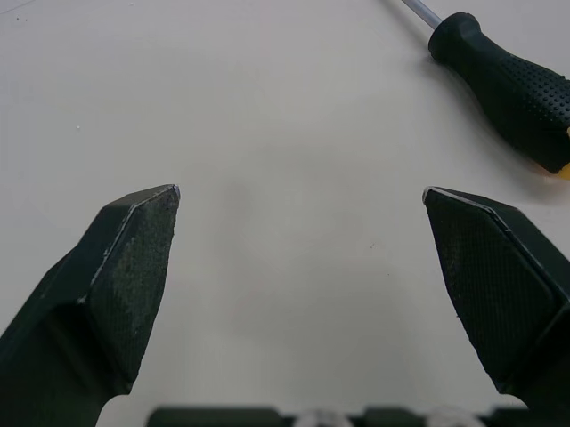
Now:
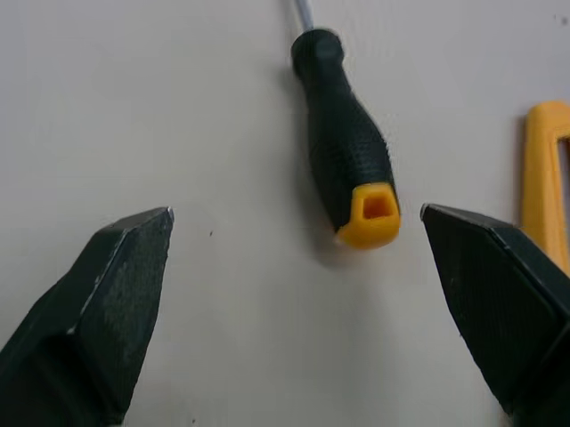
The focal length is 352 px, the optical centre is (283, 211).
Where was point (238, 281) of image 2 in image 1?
hidden
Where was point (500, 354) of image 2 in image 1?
on the gripper
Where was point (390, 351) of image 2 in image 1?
out of view
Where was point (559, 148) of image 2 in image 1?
out of view
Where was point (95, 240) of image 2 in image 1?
on the gripper
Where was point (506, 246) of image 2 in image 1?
on the gripper
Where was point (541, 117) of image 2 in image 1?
out of view
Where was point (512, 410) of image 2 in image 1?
on the gripper
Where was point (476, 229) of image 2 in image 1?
on the gripper
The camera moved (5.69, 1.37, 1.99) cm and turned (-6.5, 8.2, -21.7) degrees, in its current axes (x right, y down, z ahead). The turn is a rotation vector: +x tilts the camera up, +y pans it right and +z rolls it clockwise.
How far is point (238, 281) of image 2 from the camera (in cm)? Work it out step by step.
Match in image 1: hidden, so can't triangulate
Estimated depth ≈ 10.9 cm
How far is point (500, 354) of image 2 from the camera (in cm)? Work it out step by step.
Match in image 1: it moves with the camera, so can't triangulate
Estimated depth ≈ 6.6 cm
